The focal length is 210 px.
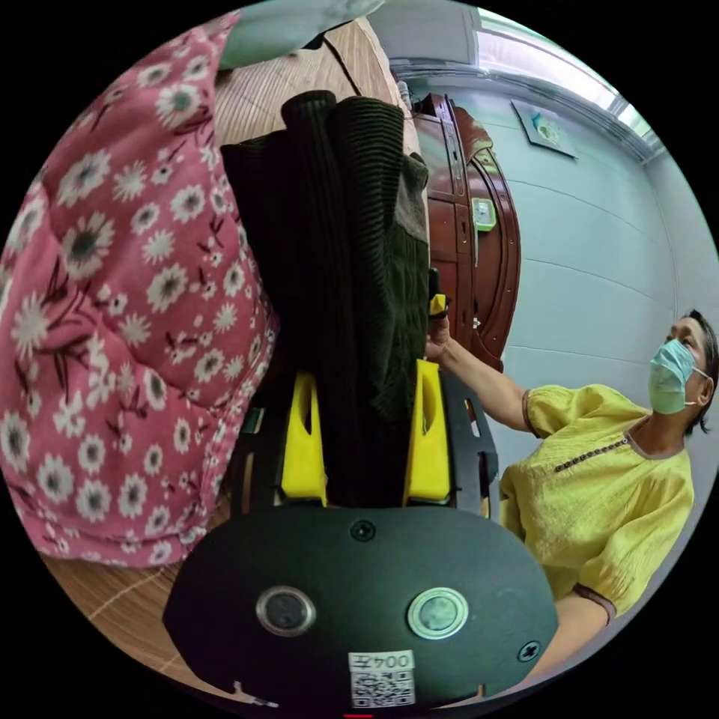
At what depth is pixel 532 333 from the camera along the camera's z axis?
1.041m

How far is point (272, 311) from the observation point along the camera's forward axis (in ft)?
0.304

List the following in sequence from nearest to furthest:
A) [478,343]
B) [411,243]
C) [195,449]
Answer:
[195,449] → [411,243] → [478,343]

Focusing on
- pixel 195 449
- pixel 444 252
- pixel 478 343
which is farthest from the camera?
pixel 478 343

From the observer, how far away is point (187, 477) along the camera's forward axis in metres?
0.045

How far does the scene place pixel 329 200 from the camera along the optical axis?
64 mm

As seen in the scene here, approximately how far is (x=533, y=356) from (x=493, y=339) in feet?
1.175

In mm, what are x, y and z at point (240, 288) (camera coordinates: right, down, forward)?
(-39, -25, 58)

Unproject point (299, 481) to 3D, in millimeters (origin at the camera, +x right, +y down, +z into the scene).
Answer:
(-21, 38, 62)

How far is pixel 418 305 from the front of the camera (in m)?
0.226

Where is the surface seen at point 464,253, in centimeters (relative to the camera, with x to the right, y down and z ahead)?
(49.6, -54.2, 86.5)

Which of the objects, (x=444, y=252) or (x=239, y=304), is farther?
(x=444, y=252)

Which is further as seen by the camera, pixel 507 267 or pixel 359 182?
pixel 507 267

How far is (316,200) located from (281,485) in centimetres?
10.2

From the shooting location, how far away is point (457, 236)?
84.1 cm

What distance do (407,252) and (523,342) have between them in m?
1.304

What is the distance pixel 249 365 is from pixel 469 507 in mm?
93

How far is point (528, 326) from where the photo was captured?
3.397 feet

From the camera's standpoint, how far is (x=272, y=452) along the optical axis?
0.230 feet

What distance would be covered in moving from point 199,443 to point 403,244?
0.617ft

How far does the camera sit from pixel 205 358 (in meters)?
0.053

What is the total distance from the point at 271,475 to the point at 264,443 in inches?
0.58

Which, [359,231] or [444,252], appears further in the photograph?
[444,252]
